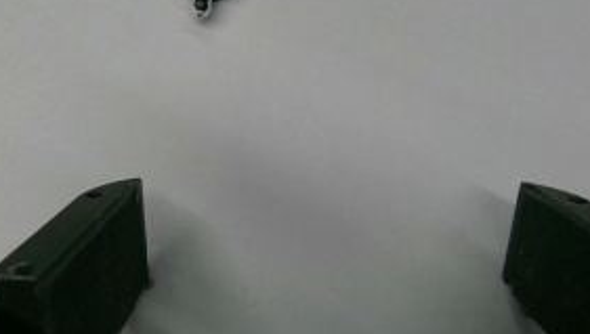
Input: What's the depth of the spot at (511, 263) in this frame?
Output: The spot at (511, 263) sits about 9.8 cm away.
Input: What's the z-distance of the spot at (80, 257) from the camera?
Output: Its depth is about 6.3 cm.
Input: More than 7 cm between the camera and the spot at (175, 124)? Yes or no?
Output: yes
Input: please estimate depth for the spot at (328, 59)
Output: Estimated at 13.3 cm.
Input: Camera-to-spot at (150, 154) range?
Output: Estimated at 11.6 cm.
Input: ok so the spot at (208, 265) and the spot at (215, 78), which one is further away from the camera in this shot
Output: The spot at (215, 78), I'd say.
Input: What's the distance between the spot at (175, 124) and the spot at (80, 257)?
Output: I'd say 6.3 cm.
